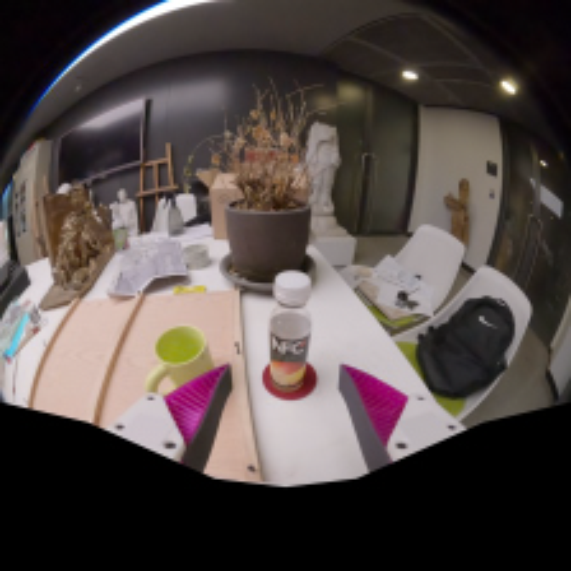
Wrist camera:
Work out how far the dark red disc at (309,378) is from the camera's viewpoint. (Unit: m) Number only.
0.346

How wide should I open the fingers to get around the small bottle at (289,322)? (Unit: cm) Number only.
4.7

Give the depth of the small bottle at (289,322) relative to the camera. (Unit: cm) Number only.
25.8

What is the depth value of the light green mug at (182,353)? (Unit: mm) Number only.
317

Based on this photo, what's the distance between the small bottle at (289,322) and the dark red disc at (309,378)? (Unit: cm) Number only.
14.6

